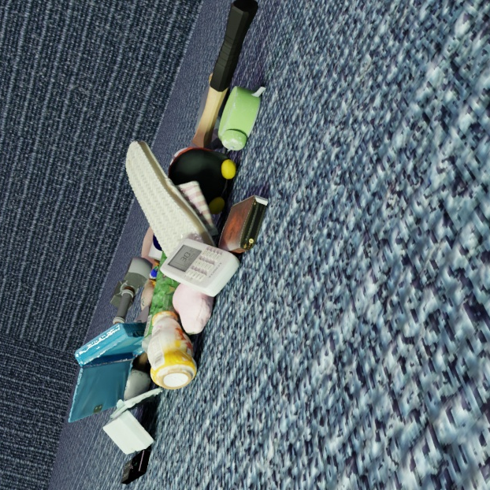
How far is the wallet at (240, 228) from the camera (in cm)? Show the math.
Edges: (252, 195), (233, 253)
Actual span across the view ≈ 7.8 cm
Apparent span = sqrt((252 - 233)^2 + (253 - 195)^2) = 61 px
Focal length ≈ 720 px
Depth = focal length * actual span / apparent span = 720 * 7.8 / 61 = 92.1 cm
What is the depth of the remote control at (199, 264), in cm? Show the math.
Edges: (172, 253), (230, 278)
Actual span across the view ≈ 8.4 cm
Apparent span = sqrt((230 - 172)^2 + (278 - 253)^2) = 63 px
Depth = focal length * actual span / apparent span = 720 * 8.4 / 63 = 96.0 cm
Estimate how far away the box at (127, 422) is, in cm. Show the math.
Edges: (160, 388), (123, 452)
Actual span across the view ≈ 12.5 cm
Apparent span = sqrt((160 - 123)^2 + (452 - 388)^2) = 74 px
Depth = focal length * actual span / apparent span = 720 * 12.5 / 74 = 121.6 cm
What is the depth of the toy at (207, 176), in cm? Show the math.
Edges: (171, 161), (225, 203)
Actual span across the view ≈ 11.0 cm
Apparent span = sqrt((225 - 171)^2 + (203 - 161)^2) = 68 px
Depth = focal length * actual span / apparent span = 720 * 11.0 / 68 = 116.5 cm
